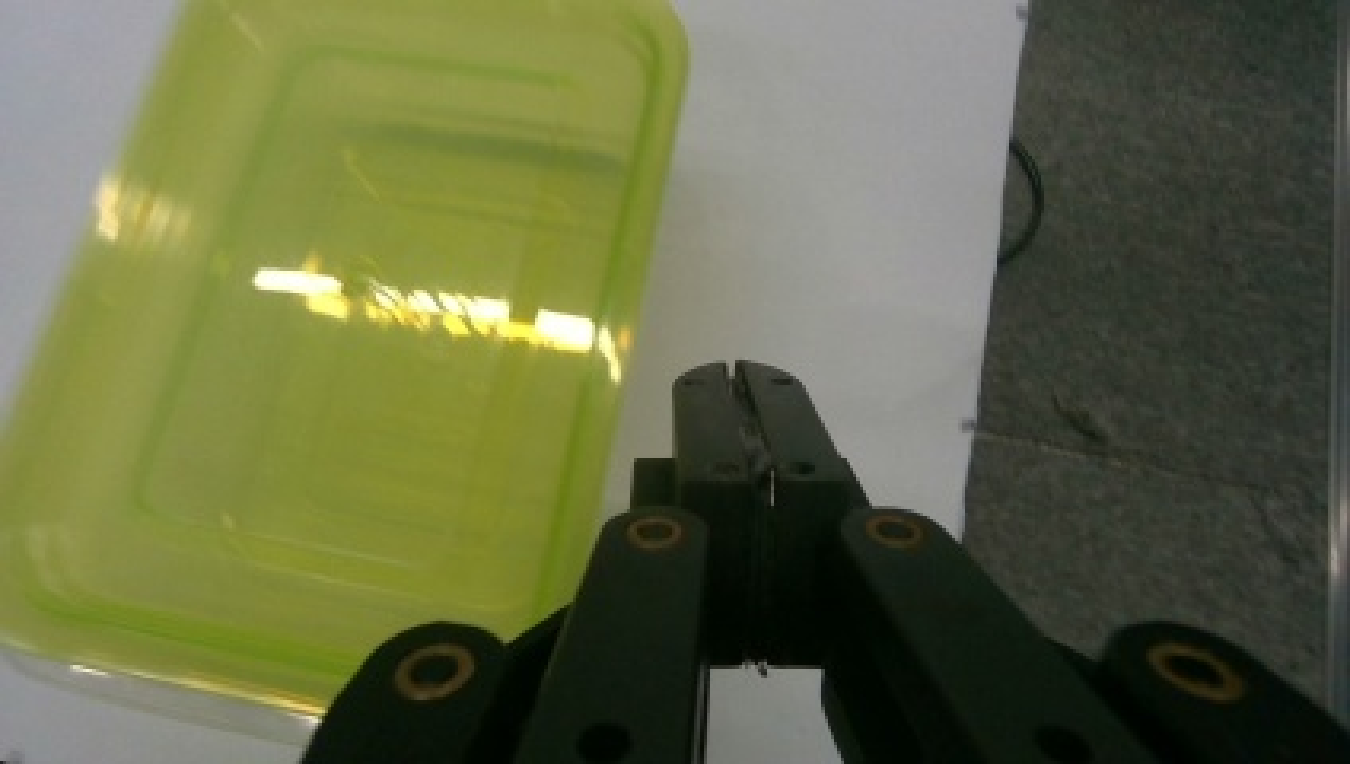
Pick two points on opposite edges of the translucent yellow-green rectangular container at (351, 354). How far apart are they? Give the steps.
Real span: about 15.8 cm
Opposite edges: (73, 271), (621, 385)
Apparent span = sqrt((621 - 73)^2 + (385 - 271)^2) = 560 px
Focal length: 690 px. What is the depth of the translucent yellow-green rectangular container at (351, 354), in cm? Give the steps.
Distance = focal length * real span / apparent span = 690 * 15.8 / 560 = 19.5 cm
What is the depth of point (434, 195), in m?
0.198
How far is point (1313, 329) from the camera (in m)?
0.793
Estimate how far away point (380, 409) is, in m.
0.180
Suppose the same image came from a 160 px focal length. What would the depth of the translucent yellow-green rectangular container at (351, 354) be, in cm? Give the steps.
Distance = focal length * real span / apparent span = 160 * 15.8 / 560 = 4.5 cm
